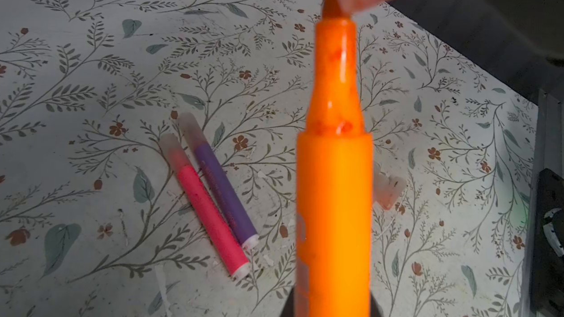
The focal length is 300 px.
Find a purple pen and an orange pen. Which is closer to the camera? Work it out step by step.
Purple pen: pixel (239, 222), depth: about 24.7 cm
Orange pen: pixel (331, 315), depth: about 5.3 cm
Compare the depths: 5.3 < 24.7
Closer: orange pen
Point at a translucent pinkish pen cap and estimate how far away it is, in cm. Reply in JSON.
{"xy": [170, 144], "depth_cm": 26.7}
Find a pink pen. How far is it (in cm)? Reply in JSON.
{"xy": [239, 267], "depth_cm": 22.9}
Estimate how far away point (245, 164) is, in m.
0.292
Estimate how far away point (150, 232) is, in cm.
23.3
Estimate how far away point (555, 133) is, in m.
0.502
